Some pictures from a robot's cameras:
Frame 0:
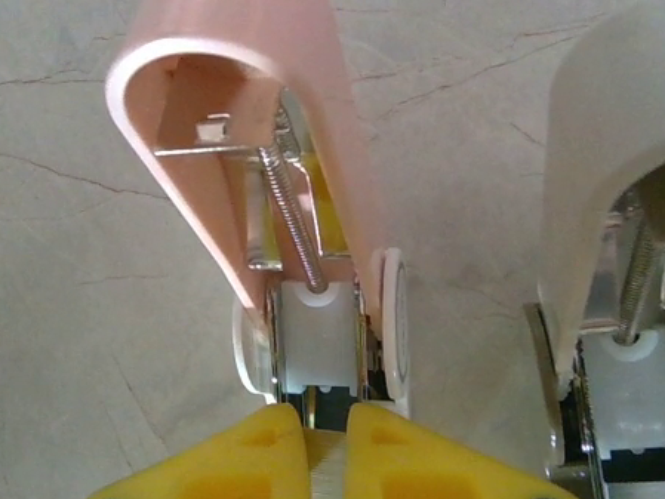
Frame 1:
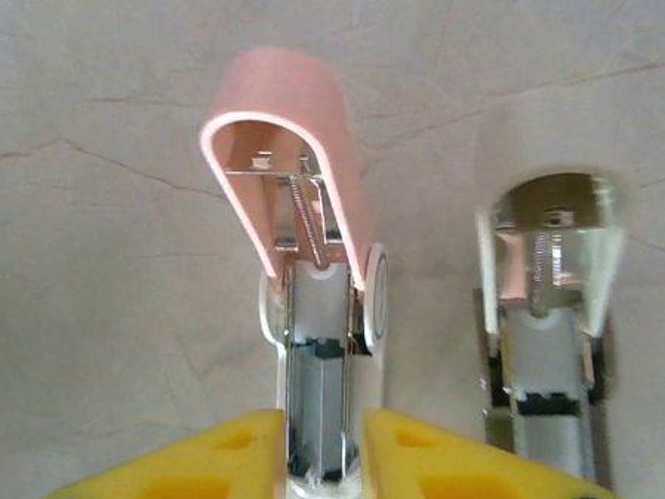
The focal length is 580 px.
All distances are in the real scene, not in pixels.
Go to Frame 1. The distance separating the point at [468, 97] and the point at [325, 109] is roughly seven centimetres.
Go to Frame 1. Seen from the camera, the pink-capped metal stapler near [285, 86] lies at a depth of nine centimetres.
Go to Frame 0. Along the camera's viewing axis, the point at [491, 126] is eleven centimetres out.
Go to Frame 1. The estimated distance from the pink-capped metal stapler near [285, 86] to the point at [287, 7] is eight centimetres.
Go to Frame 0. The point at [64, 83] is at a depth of thirteen centimetres.
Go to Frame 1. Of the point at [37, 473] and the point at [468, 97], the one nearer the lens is the point at [468, 97].
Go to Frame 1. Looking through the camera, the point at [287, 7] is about sixteen centimetres away.
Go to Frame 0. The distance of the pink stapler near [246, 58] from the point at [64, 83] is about ten centimetres.
